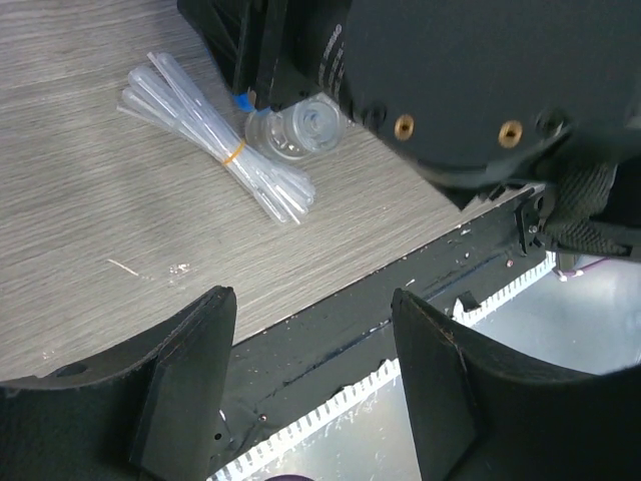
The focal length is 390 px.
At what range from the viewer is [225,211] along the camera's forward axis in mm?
320

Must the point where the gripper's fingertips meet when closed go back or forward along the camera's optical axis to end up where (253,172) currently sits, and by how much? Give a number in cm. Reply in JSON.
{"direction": "forward", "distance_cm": 15.0}

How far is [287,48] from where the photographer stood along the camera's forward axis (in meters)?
0.173

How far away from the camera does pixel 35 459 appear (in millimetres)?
49

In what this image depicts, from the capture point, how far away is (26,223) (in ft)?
0.844

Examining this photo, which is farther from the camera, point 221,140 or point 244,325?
point 244,325

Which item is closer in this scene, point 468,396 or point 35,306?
point 468,396

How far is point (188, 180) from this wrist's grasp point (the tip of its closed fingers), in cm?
19.3

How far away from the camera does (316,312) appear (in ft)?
1.236

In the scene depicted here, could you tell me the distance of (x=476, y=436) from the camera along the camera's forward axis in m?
0.070

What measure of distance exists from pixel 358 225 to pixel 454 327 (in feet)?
0.941

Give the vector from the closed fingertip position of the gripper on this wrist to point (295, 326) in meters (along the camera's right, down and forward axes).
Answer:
(-0.020, 0.060, 0.219)

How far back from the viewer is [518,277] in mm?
513

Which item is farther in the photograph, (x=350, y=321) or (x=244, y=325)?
(x=350, y=321)

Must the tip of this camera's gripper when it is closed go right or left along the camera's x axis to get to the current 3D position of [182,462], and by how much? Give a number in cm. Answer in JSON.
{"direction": "left", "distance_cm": 2.9}

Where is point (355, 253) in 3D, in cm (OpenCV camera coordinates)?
(3.3, 1.0, 38.6)

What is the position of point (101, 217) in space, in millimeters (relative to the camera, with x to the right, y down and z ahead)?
(-156, -18, 278)

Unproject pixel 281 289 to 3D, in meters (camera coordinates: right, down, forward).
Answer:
(-0.036, 0.042, 0.355)

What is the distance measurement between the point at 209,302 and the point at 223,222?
8.22 inches

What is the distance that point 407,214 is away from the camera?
41.0 cm

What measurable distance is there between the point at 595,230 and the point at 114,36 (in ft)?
0.988

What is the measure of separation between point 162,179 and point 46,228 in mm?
83

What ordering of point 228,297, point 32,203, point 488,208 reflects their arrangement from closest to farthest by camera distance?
point 228,297, point 32,203, point 488,208

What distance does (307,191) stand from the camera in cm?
34.2

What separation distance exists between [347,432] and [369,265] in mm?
181

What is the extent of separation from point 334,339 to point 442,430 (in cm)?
30.6

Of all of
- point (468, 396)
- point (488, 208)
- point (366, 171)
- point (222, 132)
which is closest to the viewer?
point (468, 396)
